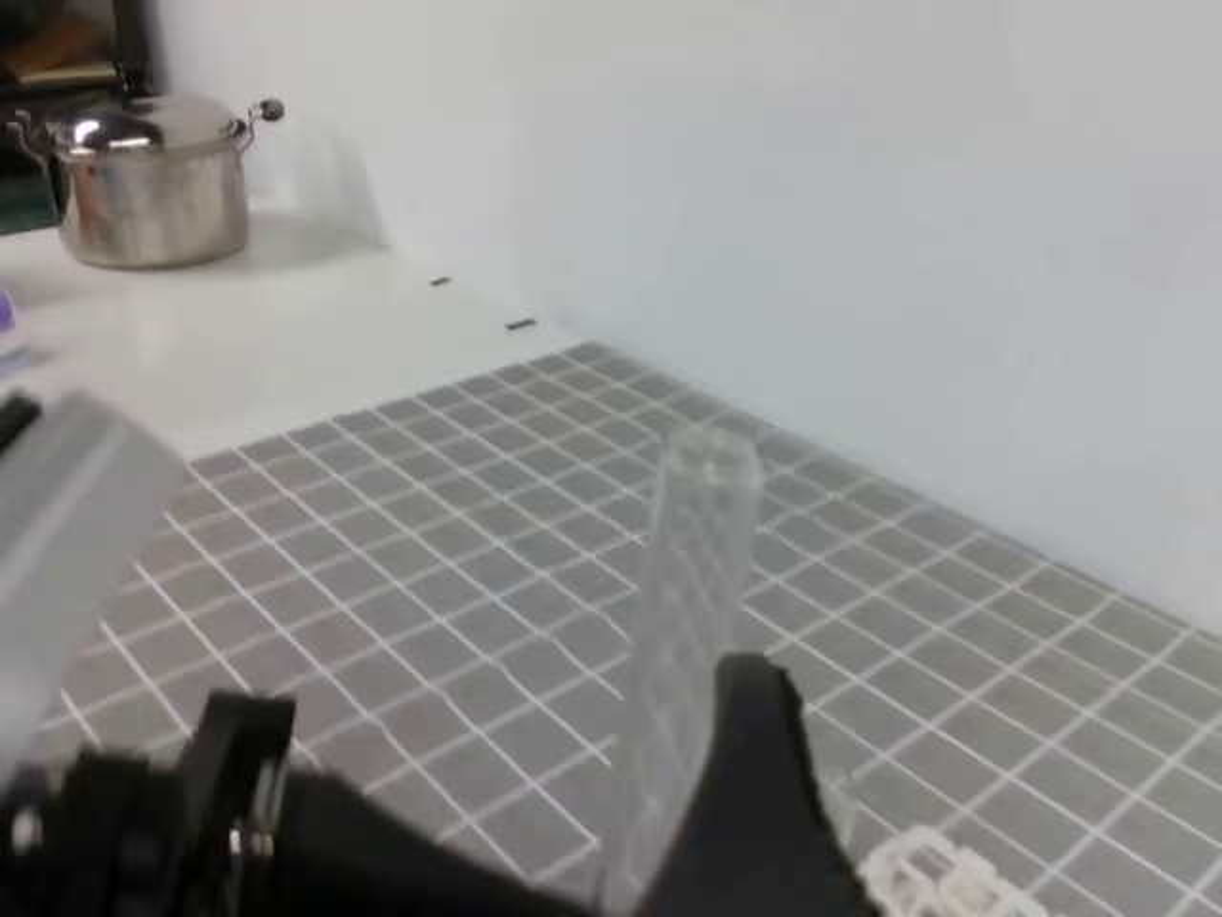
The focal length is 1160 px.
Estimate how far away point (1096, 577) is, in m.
0.765
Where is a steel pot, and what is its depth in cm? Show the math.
Position in the image: (146, 180)
Edge pixels: (145, 99), (156, 267)
Apparent size = √((156 − 145)² + (267 − 99)²) = 168 px
True size ≈ 17.4 cm
Distance from the camera = focal length × true size ÷ apparent size = 1160 × 17.4 ÷ 168 = 120.1 cm
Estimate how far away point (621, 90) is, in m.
0.967
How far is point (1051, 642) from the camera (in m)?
0.698
